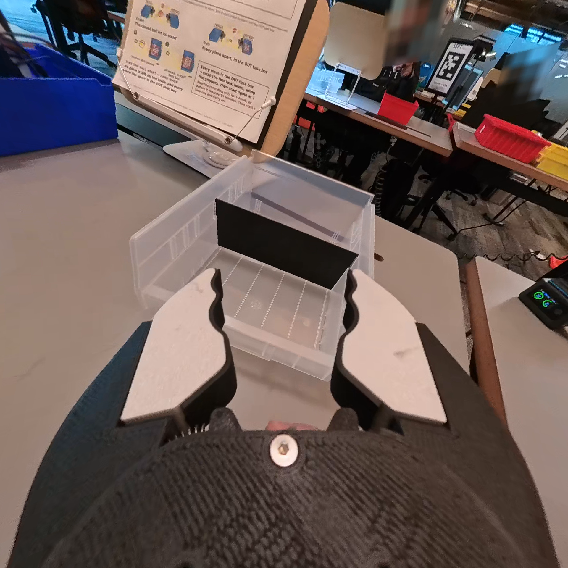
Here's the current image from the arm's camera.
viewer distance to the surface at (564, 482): 0.239 m.
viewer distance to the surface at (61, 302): 0.250 m.
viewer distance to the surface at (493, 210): 3.065 m.
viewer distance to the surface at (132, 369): 0.071 m.
